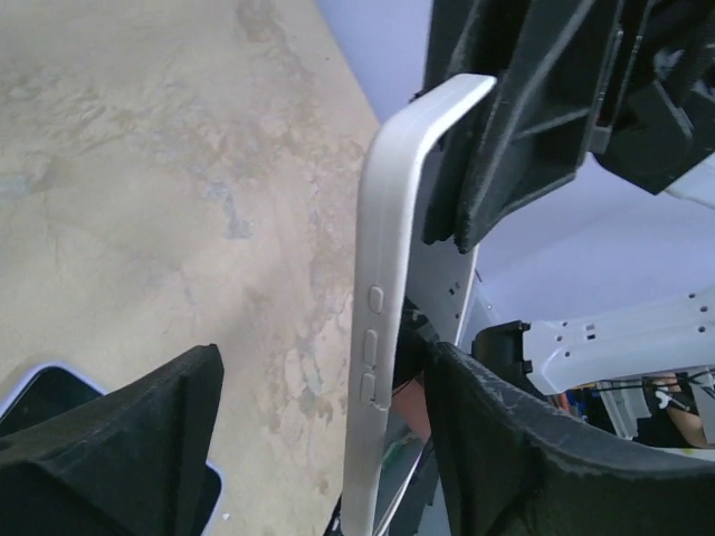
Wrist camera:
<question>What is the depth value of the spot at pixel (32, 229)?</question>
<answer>Around 28.5 cm</answer>
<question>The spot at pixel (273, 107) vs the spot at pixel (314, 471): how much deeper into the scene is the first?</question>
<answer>Around 8.6 cm</answer>
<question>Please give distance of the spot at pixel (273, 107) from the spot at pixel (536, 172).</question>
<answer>Around 40.0 cm</answer>
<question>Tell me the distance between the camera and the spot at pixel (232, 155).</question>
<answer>Around 43.8 cm</answer>
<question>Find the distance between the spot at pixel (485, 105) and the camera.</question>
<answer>Around 12.9 cm</answer>
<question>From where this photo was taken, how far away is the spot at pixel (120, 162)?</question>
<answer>Around 34.4 cm</answer>
